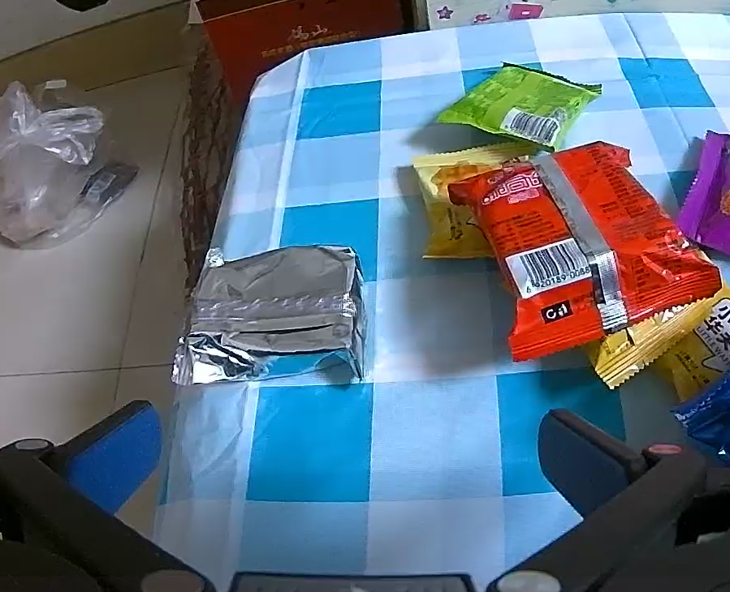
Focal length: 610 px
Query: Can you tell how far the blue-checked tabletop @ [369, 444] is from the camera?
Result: 25.6cm
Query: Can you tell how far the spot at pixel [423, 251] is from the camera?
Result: 30.7cm
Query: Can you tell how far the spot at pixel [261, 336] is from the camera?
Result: 26.6cm
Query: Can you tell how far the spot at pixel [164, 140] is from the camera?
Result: 84.5cm
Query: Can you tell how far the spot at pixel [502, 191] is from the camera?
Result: 26.1cm
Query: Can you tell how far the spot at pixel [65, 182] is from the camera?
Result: 71.5cm
